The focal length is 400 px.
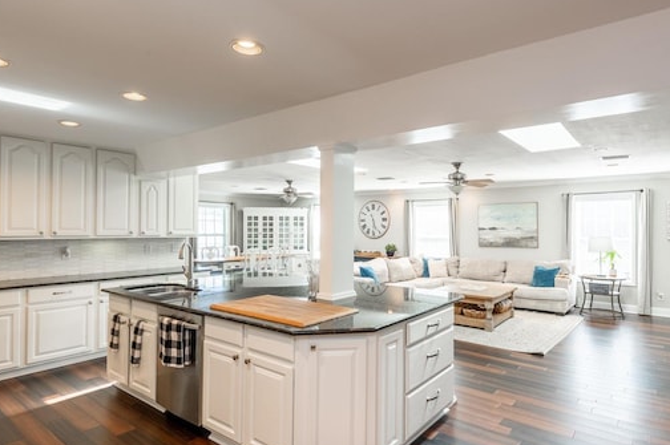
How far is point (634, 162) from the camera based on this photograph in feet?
17.4

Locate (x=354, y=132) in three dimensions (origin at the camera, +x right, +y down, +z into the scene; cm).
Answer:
(14, -62, 282)

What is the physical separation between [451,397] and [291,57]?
2.67 metres

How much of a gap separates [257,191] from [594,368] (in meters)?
7.41

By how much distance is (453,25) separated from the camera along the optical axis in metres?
1.90

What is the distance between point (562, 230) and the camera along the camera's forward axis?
7205mm

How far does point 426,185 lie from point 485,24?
6.55 metres

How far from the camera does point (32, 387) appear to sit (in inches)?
148

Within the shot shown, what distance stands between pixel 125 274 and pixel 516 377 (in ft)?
14.3

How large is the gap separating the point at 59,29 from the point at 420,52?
5.86 ft

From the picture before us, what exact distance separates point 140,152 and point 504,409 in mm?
4674

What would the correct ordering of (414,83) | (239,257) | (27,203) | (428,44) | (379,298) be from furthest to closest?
1. (239,257)
2. (27,203)
3. (379,298)
4. (414,83)
5. (428,44)

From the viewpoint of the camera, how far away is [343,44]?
2125 millimetres

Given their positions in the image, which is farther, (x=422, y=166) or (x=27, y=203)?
(x=422, y=166)

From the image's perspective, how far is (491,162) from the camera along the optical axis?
546 centimetres

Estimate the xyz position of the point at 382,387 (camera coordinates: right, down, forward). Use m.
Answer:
(0.27, 0.93, 2.23)

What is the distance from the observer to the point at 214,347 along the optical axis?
2.66 metres

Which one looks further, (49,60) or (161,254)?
(161,254)

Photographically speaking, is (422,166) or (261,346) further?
(422,166)

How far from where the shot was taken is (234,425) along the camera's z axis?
2515mm

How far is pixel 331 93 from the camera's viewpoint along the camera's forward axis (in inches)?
113

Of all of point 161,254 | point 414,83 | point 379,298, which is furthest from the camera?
point 161,254

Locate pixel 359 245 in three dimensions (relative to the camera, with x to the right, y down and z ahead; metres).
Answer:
(0.65, 0.58, 10.15)
